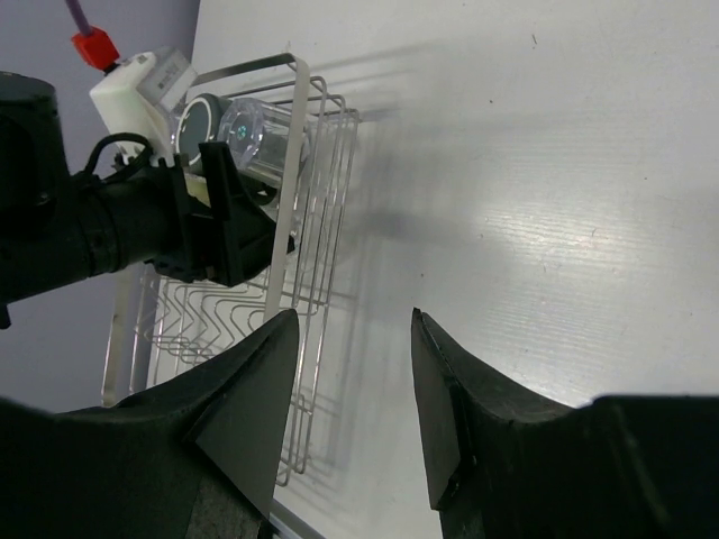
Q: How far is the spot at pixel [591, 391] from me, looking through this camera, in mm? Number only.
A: 298
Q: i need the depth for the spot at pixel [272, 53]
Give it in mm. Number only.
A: 566
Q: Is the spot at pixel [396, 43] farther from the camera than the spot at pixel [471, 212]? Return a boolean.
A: true
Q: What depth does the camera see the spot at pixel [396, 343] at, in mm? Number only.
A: 407
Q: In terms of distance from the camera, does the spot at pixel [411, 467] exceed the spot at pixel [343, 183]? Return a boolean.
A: false
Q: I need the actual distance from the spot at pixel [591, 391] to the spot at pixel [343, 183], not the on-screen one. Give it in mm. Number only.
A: 299
